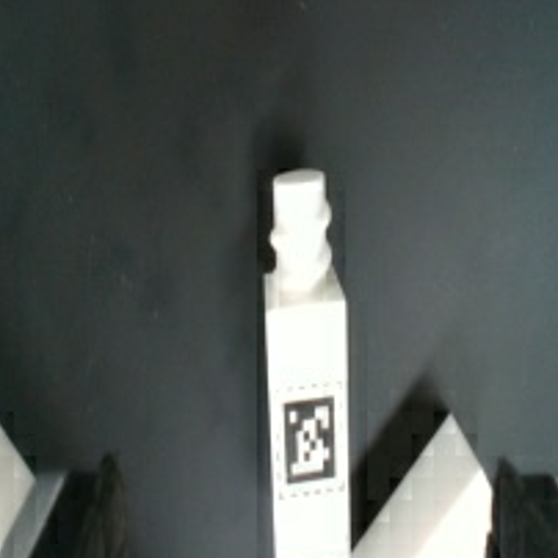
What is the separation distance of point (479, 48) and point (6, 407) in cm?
22.0

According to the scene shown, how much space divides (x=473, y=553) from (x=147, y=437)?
5.66 inches

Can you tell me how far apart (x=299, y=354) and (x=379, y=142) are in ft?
0.21

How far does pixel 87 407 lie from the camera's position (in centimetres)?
19.5

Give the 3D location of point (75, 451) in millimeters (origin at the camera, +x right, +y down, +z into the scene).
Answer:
(-91, 44, 198)

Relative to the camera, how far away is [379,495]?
0.685 ft

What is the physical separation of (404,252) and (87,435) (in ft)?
0.49

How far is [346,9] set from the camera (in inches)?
6.93

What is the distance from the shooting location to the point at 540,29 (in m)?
0.18

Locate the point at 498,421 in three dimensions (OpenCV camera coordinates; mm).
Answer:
(104, 38, 207)

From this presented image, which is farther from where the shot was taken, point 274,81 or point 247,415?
point 247,415

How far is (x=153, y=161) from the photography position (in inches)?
7.14

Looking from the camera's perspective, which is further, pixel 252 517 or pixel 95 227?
pixel 252 517

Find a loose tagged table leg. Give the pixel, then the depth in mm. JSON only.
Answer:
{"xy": [308, 385], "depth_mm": 165}

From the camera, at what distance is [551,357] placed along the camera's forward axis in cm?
20.4

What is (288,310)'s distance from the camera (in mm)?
160

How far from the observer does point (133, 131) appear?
0.588ft
